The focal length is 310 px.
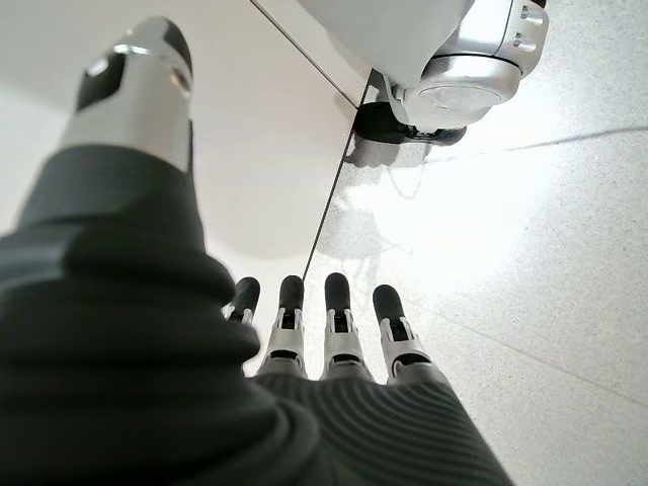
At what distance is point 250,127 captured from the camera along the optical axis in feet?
0.93

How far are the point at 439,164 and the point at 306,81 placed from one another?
325mm

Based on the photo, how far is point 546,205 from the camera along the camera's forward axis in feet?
1.69

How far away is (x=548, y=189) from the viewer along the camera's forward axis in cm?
51.4

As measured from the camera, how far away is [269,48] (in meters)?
0.26

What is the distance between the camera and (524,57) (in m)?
0.25

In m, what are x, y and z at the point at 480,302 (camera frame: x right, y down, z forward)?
(0.306, 0.133, 0.559)

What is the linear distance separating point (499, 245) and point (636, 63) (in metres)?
0.31

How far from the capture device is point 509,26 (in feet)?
0.77

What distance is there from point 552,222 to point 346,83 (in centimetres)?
39.1

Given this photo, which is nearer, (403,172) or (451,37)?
(451,37)

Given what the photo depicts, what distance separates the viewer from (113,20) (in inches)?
5.81

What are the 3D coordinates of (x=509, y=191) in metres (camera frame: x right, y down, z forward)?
(0.339, -0.055, 0.531)

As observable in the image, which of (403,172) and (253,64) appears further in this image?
(403,172)

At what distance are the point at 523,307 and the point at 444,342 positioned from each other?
0.14m

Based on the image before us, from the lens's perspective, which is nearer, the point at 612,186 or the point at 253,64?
the point at 253,64

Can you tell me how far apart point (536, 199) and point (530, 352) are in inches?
9.90

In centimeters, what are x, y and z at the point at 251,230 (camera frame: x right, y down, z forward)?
(-5.9, 0.6, 36.3)

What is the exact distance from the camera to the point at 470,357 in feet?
1.86

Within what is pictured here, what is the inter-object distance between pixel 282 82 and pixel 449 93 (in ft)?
0.49

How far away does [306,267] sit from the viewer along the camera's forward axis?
604 mm
